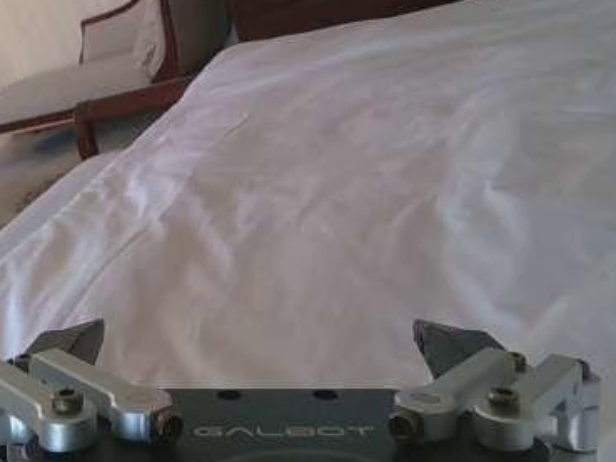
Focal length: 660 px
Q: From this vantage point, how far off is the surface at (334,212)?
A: 76.8 cm
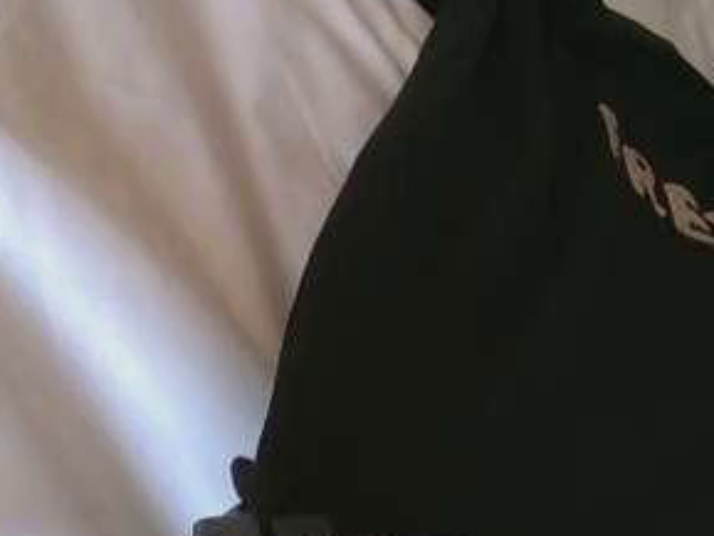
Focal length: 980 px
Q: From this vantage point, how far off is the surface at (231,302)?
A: 32.9 cm
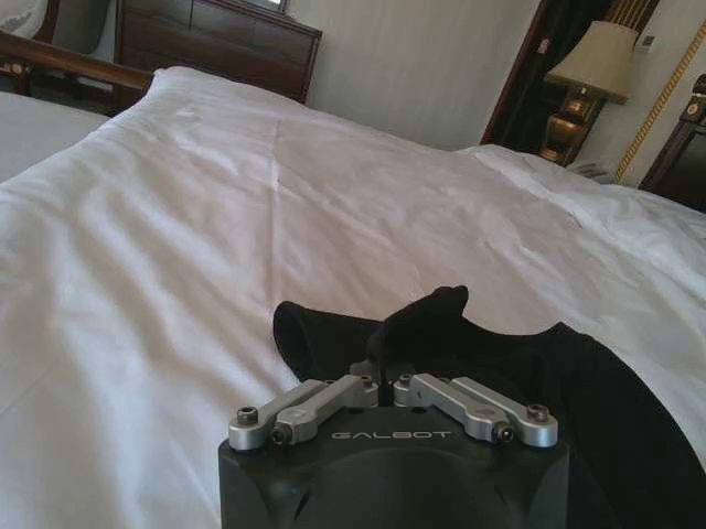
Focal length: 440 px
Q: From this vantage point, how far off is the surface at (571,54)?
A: 222.7 cm
